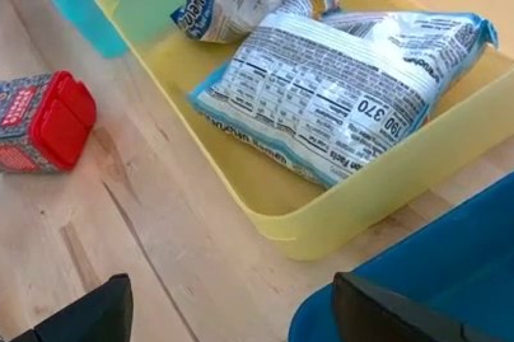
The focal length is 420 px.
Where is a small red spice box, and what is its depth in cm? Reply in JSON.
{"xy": [24, 132], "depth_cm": 28.1}
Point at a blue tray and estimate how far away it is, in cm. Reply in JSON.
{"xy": [472, 266], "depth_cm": 17.8}
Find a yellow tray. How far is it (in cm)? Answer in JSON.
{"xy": [294, 218], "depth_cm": 15.9}
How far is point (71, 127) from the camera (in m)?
0.306
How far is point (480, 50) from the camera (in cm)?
19.1
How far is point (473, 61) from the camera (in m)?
0.193
